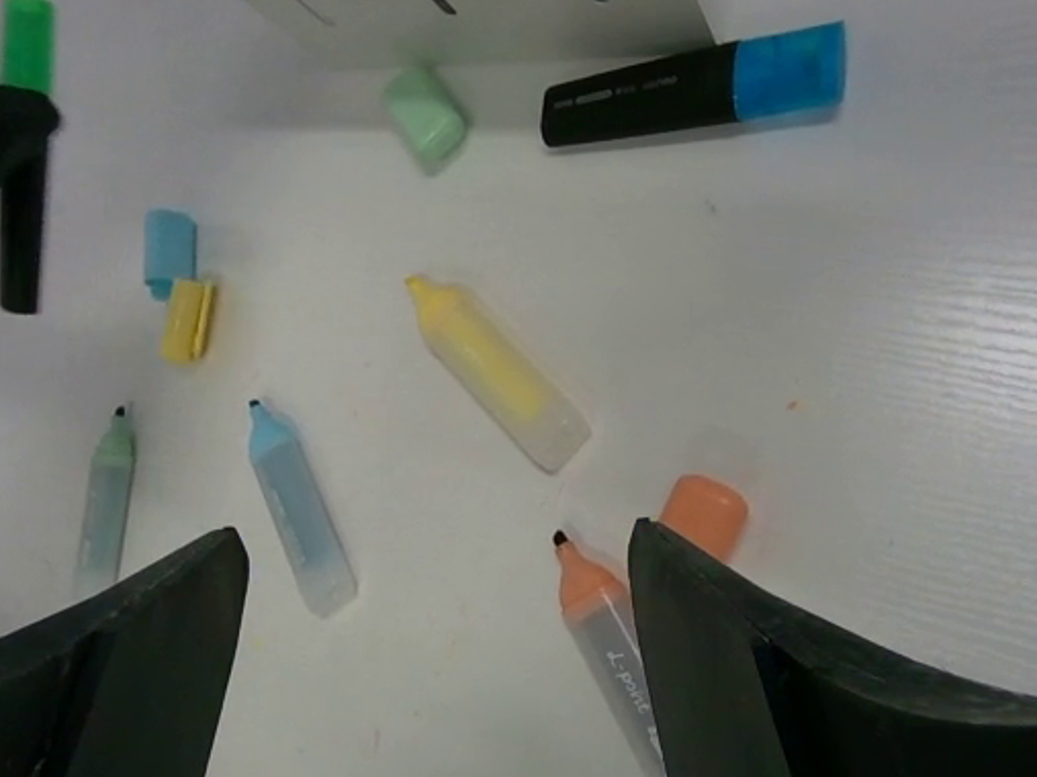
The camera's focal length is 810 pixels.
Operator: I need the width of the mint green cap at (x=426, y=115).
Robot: Approximately 2.4 cm.
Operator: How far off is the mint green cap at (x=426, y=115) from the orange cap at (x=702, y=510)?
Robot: Approximately 19.2 cm.
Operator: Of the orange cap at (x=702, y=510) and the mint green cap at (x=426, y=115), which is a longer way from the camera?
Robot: The mint green cap.
